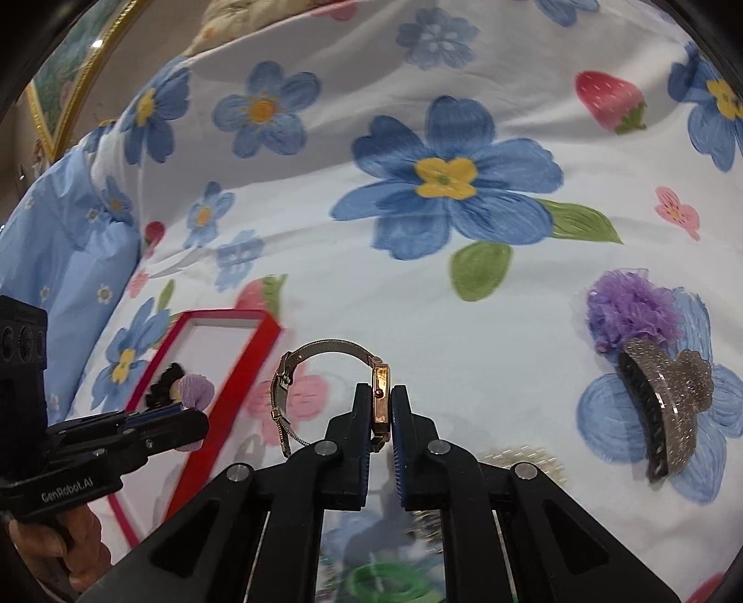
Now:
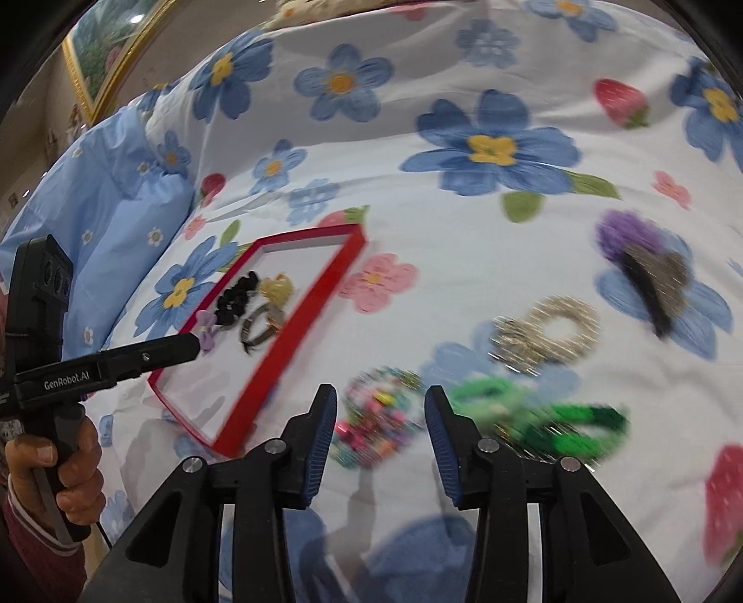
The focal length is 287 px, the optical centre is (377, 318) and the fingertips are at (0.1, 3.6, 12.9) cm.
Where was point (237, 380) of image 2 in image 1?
[168, 484]
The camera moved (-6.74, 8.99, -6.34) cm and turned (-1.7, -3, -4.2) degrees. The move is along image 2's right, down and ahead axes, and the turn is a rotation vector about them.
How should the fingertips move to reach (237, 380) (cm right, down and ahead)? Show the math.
In image 1: (168, 484)
Lens distortion: too large to triangulate
Depth by eye ≈ 26.4 cm
Right of the camera ≈ -14.3 cm
Down from the camera ≈ 6.3 cm
Offset = (right, down, depth) − fingertips = (-14.3, 6.3, 26.4) − (0.1, 3.6, 12.9) = (-14.4, 2.7, 13.5) cm
Would closing now pinch that exact spot? no
